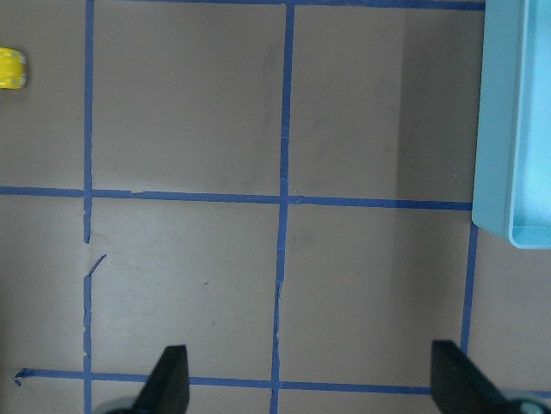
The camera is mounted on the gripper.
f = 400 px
In camera coordinates, the turquoise bin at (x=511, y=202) has a depth of 39.6cm.
Measured left/right from the fingertips, the turquoise bin sits 22.1cm to the right.
